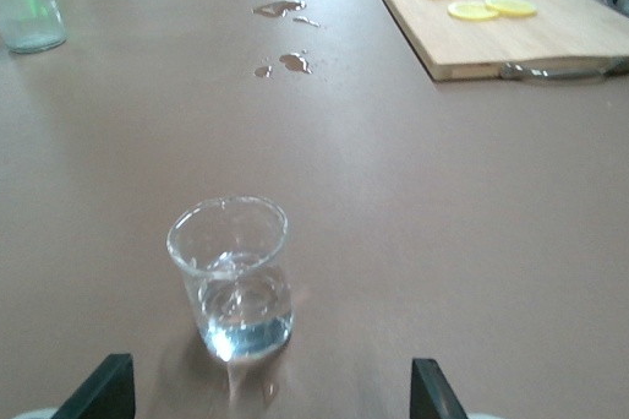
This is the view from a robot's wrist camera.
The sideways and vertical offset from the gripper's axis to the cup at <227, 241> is 3.4 cm left and 2.1 cm up.
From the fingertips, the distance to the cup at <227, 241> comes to 11.5 cm.
